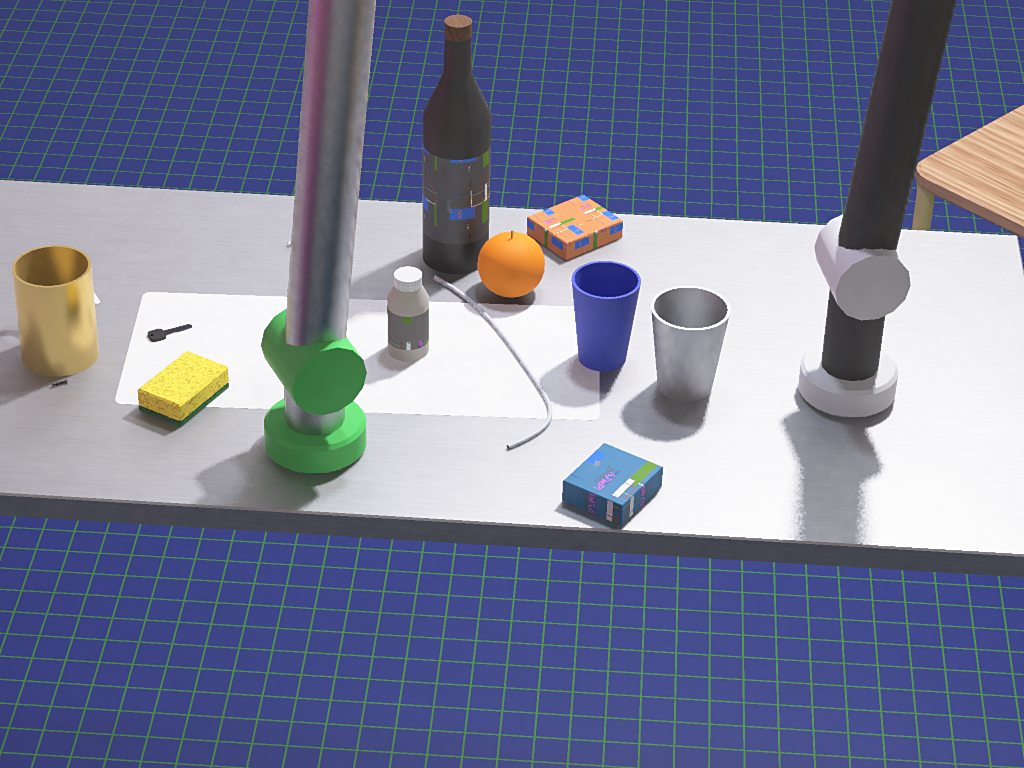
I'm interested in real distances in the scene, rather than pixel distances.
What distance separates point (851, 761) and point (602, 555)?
0.54m

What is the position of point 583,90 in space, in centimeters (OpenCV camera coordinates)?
(14.1, -57.9, 494.8)

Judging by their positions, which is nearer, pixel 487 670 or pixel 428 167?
pixel 428 167

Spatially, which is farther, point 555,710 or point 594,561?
point 594,561

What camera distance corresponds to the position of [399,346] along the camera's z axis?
8.857 feet

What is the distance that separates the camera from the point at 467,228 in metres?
2.82

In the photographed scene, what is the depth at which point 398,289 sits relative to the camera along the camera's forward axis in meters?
2.67

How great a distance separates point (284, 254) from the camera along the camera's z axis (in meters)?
2.88

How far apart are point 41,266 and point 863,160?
87.7 centimetres

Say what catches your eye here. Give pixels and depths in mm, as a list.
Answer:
- box (612, 483): 2499 mm
- sponge (183, 388): 2611 mm

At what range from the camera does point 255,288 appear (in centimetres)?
281.9

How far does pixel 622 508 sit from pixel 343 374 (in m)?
0.31

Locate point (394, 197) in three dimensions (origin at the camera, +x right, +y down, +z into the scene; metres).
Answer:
(-0.216, -0.342, 4.601)

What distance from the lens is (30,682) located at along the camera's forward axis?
11.528 ft

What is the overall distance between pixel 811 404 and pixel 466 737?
0.99m

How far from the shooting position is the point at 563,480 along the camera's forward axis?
2.50 m

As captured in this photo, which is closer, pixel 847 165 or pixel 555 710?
pixel 555 710

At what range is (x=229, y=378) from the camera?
8.778 ft
